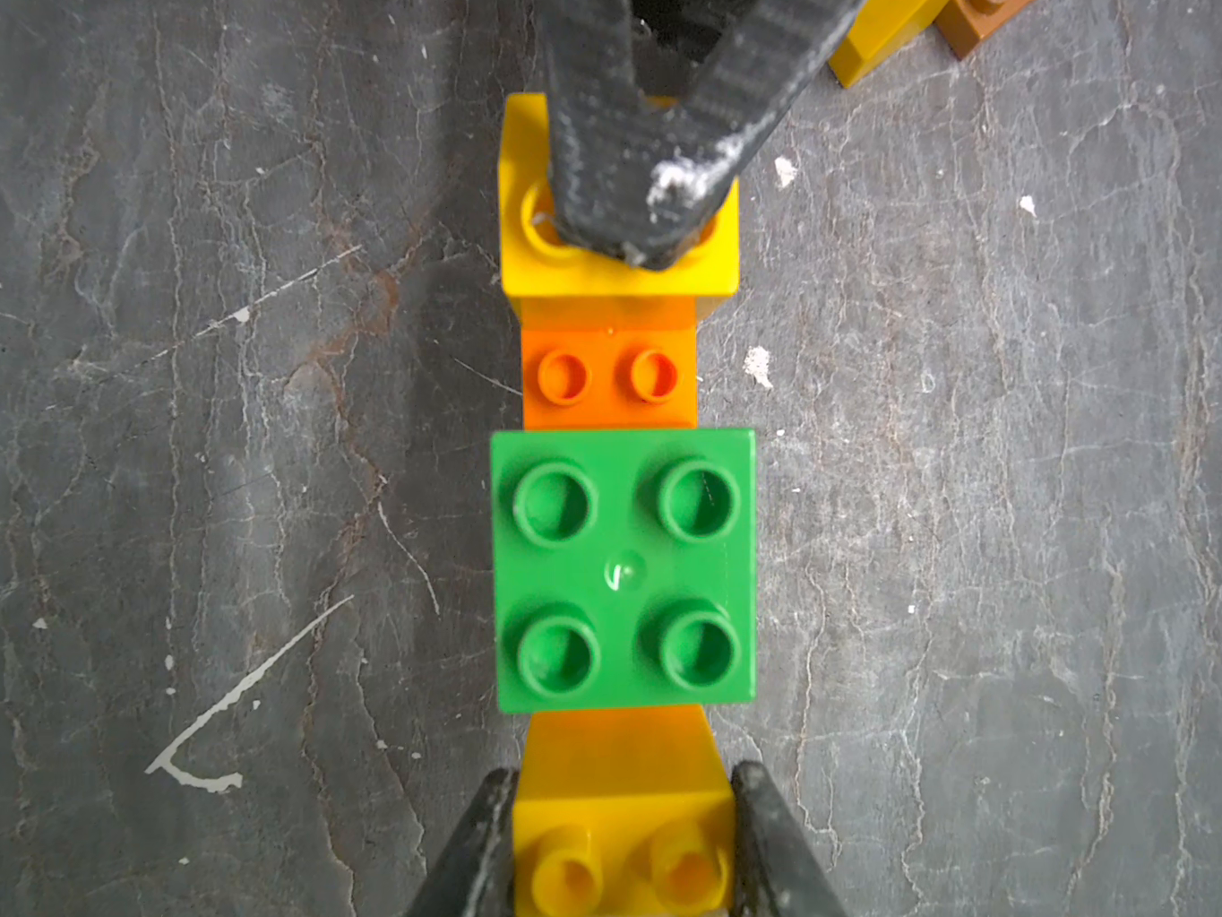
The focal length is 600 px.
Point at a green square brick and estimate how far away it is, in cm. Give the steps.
Position in the image: (623, 516)
Opposite edges: (623, 430), (626, 706)
Span in pixels = √((626 − 623)² + (706 − 430)²) = 276 px
Real span ≈ 3.4 cm
Depth = focal length × real span ÷ span in pixels = 600 × 3.4 ÷ 276 = 7.4 cm
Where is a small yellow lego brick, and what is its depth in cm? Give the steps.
Position in the image: (623, 808)
Opposite edges: (513, 825), (734, 815)
Span in pixels = √((734 − 513)² + (825 − 815)²) = 221 px
Real span ≈ 2.9 cm
Depth = focal length × real span ÷ span in pixels = 600 × 2.9 ÷ 221 = 7.9 cm
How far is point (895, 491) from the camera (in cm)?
16.3
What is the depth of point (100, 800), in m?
0.15
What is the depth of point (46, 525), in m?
0.15
